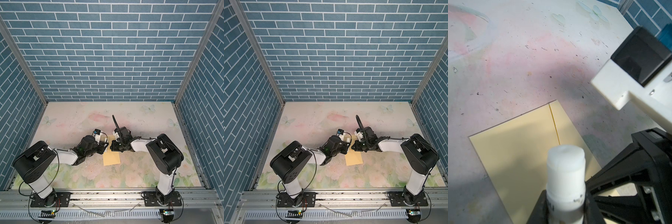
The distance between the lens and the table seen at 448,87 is 139 millimeters.
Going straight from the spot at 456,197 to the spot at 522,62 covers 167 millimeters.
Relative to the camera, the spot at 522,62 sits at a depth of 197 millimeters.
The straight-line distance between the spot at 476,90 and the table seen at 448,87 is 25 millimeters.
